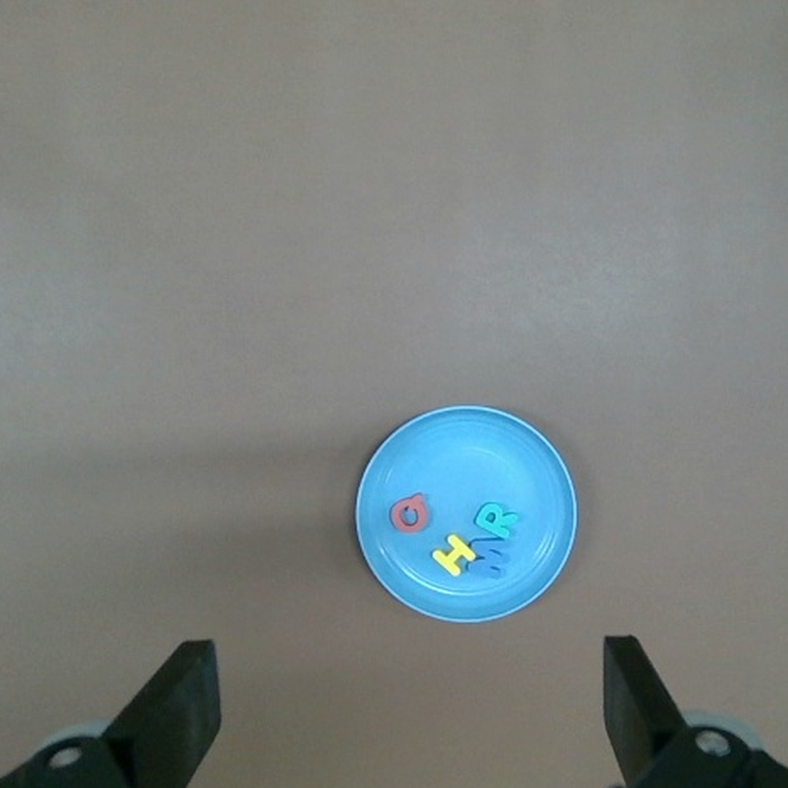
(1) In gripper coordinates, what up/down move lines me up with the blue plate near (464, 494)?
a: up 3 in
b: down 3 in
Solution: b
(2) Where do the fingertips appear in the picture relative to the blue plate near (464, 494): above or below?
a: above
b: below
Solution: b
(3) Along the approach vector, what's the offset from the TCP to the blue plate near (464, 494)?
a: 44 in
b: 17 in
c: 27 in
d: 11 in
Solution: b
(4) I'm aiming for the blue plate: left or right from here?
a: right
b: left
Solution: a
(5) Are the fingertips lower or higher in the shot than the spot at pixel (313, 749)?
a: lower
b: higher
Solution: b
